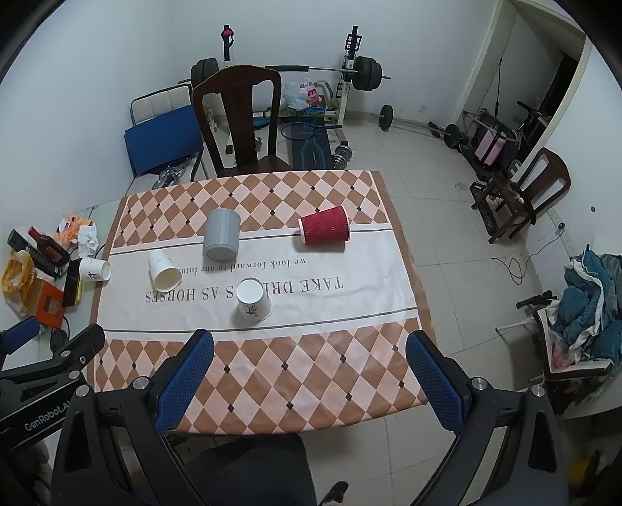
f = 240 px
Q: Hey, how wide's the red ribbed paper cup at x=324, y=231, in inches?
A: 4.6in.
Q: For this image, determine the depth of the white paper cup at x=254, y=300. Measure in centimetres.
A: 43.6cm.
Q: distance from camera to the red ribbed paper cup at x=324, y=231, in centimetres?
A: 55.4cm.
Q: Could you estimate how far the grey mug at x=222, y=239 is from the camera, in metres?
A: 0.504m.
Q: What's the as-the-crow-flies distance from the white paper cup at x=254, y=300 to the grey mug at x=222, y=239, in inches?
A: 6.5in.
